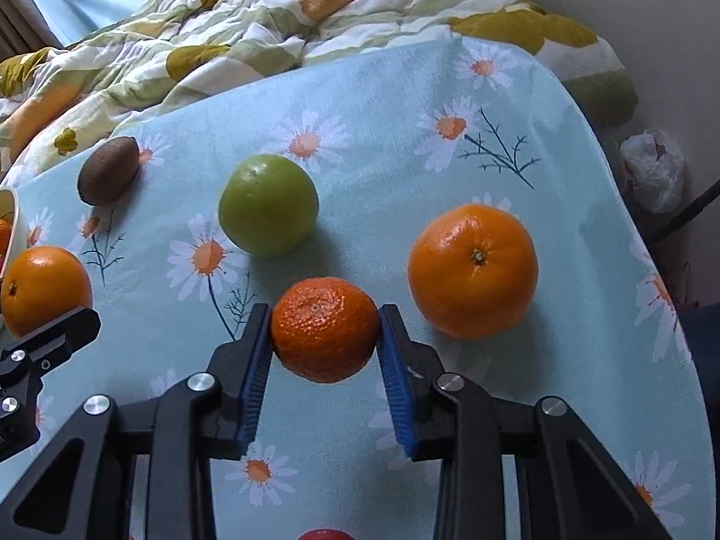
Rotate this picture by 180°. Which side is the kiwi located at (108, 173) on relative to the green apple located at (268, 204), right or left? right
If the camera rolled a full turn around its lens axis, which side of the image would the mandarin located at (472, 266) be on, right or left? right
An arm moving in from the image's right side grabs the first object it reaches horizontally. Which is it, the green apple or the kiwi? the green apple
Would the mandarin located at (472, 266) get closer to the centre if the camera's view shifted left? no
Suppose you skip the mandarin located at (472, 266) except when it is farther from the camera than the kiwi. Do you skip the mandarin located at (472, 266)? yes
